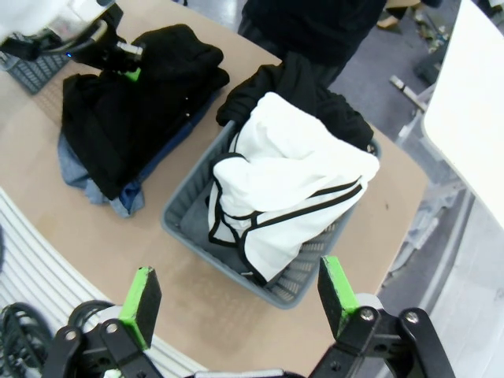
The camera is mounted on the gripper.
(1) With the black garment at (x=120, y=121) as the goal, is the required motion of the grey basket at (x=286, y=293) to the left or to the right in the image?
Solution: left
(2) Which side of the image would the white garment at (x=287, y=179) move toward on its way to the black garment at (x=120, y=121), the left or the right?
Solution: left
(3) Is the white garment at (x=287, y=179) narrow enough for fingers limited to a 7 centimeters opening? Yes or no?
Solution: no
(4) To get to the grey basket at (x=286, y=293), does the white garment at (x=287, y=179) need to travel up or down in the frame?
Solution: down
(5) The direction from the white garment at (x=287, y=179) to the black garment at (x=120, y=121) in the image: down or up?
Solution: up
